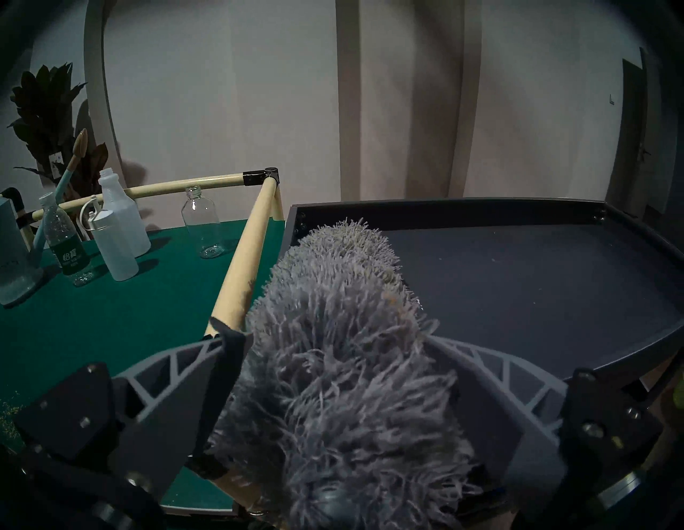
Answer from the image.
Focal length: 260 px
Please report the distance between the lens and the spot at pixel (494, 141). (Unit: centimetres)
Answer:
approx. 145.5 centimetres
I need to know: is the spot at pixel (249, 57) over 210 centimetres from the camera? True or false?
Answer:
false
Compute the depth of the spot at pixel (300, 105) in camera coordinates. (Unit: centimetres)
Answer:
approx. 122.5 centimetres
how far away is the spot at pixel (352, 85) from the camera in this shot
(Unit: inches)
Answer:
approx. 54.2 inches
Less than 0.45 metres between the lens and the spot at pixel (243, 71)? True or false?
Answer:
false
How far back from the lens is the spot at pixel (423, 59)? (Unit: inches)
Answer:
approx. 52.9 inches
